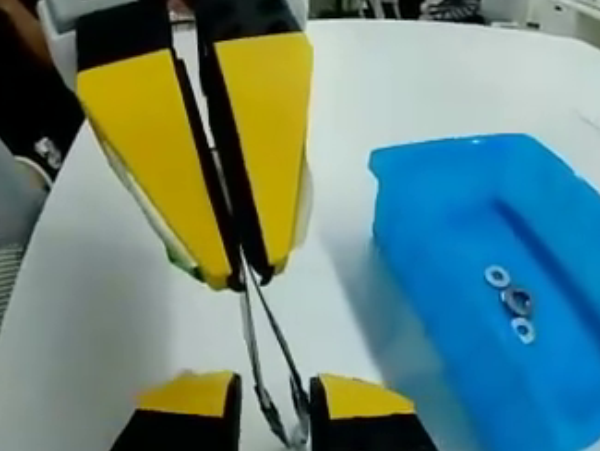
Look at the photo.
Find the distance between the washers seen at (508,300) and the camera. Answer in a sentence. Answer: The camera is 17.7 centimeters from the washers seen at (508,300).
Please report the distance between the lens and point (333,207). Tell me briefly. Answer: Approximately 24.3 centimeters.
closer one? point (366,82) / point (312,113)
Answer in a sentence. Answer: Point (312,113) is closer.
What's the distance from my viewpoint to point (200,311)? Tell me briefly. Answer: Maybe 18.1 centimeters.
